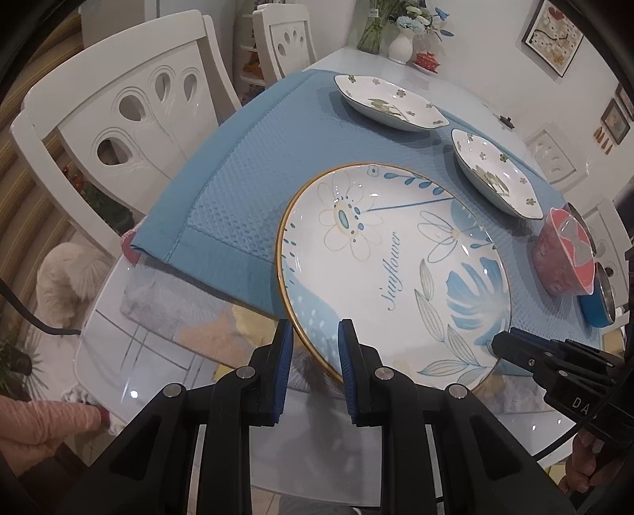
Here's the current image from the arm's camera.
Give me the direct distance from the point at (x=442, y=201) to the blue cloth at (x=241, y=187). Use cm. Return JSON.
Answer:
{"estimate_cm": 18.6}
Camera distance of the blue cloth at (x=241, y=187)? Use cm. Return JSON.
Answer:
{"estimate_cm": 19.7}
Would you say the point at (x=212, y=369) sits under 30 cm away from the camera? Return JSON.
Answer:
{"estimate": true}
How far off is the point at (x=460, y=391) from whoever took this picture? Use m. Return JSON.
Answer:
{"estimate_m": 0.064}
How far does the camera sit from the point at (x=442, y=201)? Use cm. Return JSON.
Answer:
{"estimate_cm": 20.5}
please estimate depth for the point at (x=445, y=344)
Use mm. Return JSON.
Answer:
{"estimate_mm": 154}
